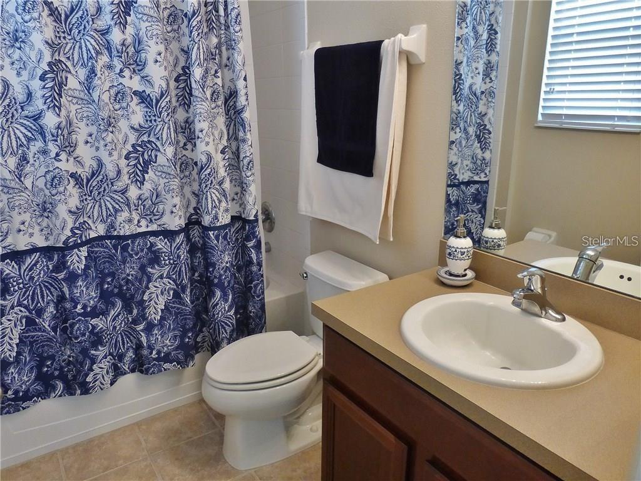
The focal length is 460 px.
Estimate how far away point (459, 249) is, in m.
1.421
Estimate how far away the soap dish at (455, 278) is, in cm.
150.5
